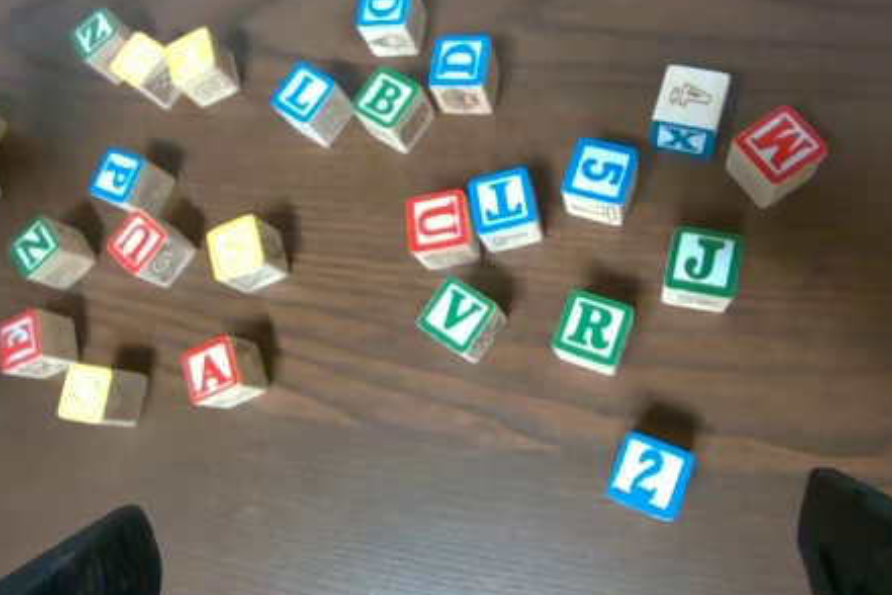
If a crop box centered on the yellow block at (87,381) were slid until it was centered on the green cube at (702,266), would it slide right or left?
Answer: right
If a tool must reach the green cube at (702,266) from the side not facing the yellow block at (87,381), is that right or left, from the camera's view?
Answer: right
